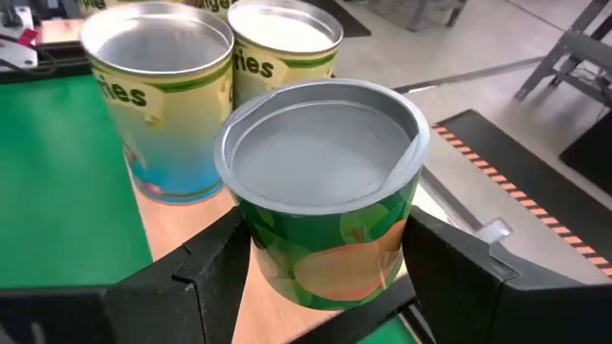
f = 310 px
Compute the depth difference, the spot at [406, 32] minus the green-labelled can at [323, 191].
Options: 196 in | 66 in | 113 in
113 in

Distance from the spot at [295, 67] to the green-labelled can at [323, 191]?
Options: 4 in | 10 in | 6 in
4 in

What is the distance between the camera and the spot at [18, 247]?
Options: 12 in | 22 in
12 in

From where the camera stands, is the spot at [521, 252] or the spot at [295, 67] closer?
Options: the spot at [295, 67] | the spot at [521, 252]
the spot at [295, 67]

What is the depth value of the spot at [202, 163]?
Options: 7 in | 11 in
7 in

Which one's further back, the spot at [578, 104] or the spot at [489, 291]?
Options: the spot at [578, 104] | the spot at [489, 291]
the spot at [578, 104]

